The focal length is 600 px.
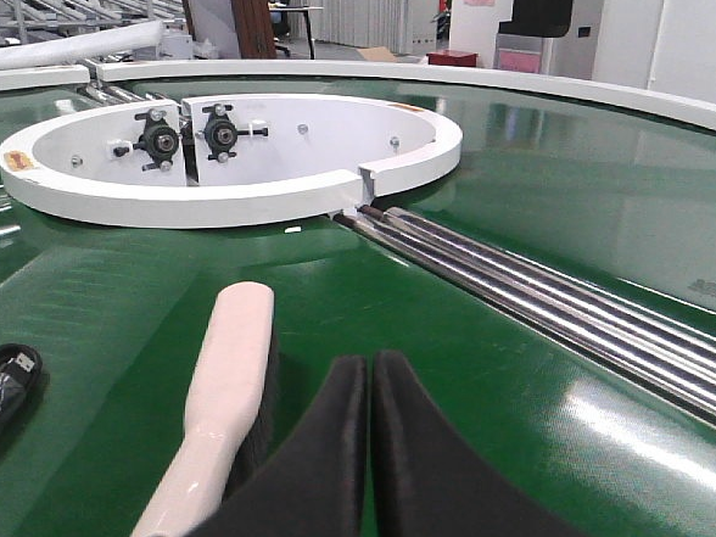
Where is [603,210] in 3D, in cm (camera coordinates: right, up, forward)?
(29.0, 6.9, 71.0)

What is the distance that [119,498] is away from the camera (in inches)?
12.43

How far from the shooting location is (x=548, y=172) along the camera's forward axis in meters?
0.845

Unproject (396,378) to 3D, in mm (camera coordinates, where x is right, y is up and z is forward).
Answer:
(7, -19, 107)

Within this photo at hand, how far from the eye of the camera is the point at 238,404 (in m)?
0.292

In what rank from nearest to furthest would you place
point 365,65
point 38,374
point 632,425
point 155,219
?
point 632,425 → point 38,374 → point 155,219 → point 365,65

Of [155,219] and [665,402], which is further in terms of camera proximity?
[155,219]

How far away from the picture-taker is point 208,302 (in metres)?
0.500

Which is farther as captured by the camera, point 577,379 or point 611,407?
point 577,379

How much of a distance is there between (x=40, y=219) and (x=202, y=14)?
177.2 cm

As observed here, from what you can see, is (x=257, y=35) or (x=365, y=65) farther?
(x=257, y=35)

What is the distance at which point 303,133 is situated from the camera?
1148 mm

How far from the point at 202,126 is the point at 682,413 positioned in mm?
936

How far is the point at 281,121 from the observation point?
114.3 centimetres

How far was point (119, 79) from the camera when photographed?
1478 mm

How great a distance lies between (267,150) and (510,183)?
1.742 feet

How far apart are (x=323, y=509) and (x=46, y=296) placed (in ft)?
1.660

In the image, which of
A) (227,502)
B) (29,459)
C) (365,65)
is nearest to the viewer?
(227,502)

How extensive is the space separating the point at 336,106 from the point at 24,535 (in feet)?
3.079

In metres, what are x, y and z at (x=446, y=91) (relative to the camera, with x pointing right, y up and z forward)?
(0.213, 0.427, 1.436)

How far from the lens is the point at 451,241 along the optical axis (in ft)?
2.038

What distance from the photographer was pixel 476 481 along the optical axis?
0.243ft

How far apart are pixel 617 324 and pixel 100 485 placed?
0.374m
